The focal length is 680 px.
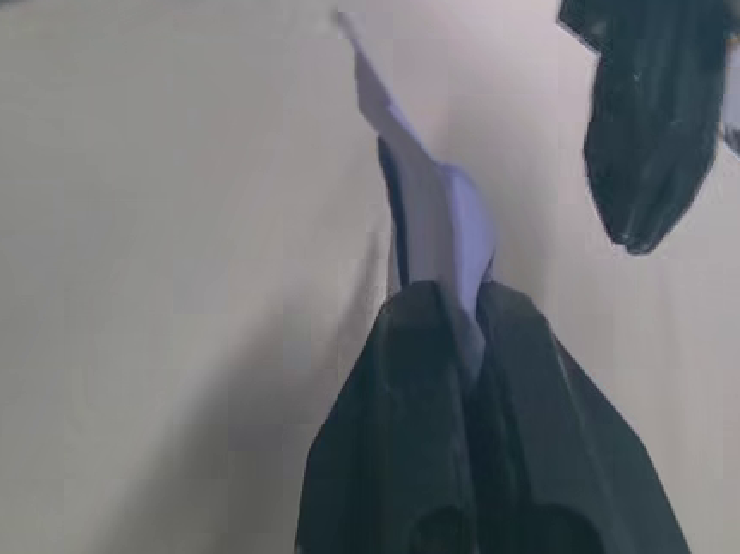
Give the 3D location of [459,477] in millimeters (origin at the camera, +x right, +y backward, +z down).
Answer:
(8, -62, 18)

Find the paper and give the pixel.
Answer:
(435,189)

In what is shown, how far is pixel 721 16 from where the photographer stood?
0.507 ft

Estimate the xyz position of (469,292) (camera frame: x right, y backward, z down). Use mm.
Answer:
(13, -85, 2)

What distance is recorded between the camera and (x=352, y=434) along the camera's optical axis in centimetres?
6.9

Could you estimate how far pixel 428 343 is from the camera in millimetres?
74

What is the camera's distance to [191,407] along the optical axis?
15.3 centimetres

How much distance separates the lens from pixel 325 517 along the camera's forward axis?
63mm

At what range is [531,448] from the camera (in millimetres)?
63

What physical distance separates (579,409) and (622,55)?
0.384ft

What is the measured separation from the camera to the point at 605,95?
0.156 m

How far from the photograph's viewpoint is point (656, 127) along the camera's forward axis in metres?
0.147
